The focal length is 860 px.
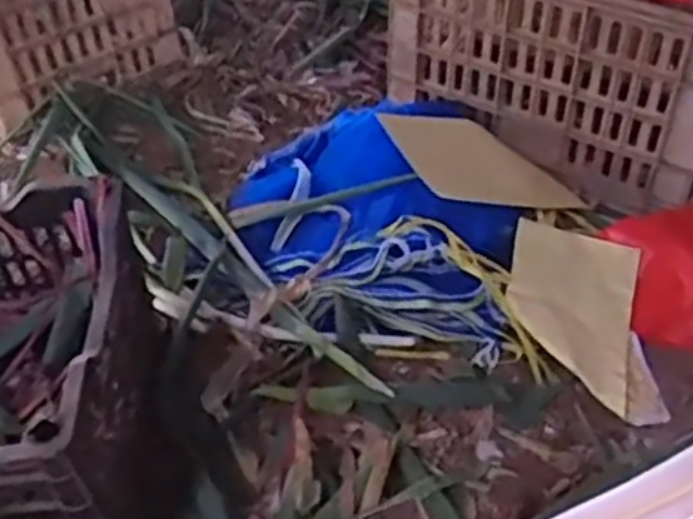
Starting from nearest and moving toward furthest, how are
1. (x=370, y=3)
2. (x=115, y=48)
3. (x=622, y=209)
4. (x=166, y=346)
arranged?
(x=166, y=346) < (x=622, y=209) < (x=115, y=48) < (x=370, y=3)

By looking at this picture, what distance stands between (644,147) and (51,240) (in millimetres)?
765

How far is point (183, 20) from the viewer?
1.59m

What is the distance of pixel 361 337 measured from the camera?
3.521ft

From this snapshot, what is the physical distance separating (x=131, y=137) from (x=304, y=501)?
700 millimetres

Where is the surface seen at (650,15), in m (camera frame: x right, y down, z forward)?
(0.369, -0.296, 1.027)

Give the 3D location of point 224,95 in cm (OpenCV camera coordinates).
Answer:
(-20.1, -27.2, 143.7)

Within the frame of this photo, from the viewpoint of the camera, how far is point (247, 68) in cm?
147.8

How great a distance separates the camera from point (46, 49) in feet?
4.32

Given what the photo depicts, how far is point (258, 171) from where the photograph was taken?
127.6 centimetres

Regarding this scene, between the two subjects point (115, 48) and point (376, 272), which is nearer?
point (376, 272)

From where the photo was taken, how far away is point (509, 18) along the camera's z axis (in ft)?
3.72

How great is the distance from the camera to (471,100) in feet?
4.09

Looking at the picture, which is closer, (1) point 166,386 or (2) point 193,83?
(1) point 166,386

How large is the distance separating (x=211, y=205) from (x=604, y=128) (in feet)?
1.85

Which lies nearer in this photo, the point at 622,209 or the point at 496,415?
the point at 496,415

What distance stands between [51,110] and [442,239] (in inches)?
26.74

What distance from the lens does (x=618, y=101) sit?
1126 millimetres

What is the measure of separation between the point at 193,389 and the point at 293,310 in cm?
16.3

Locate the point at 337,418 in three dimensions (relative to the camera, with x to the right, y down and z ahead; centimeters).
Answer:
(-1.0, 18.4, 99.6)

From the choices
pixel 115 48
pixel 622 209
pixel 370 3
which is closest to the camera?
pixel 622 209

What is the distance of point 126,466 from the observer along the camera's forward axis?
0.86 m

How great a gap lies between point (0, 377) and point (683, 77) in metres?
0.88
